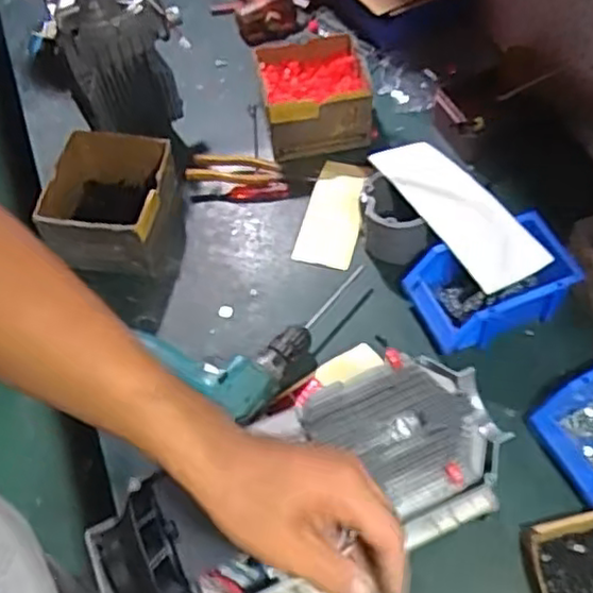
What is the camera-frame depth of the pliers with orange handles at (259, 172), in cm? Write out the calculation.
Edges: (185, 170), (317, 178)
Physical size across the view ≈ 18.5 cm
Size in pixels = sqrt((317 - 185)^2 + (178 - 170)^2) = 132 px
Focal length ≈ 720 px
Depth = focal length * physical size / size in pixels = 720 * 18.5 / 132 = 100.9 cm
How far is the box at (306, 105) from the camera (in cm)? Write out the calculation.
Edges: (309, 39), (330, 153)
Physical size across the view ≈ 17.0 cm
Size in pixels = sqrt((330 - 309)^2 + (153 - 39)^2) = 116 px
Depth = focal length * physical size / size in pixels = 720 * 17.0 / 116 = 105.5 cm
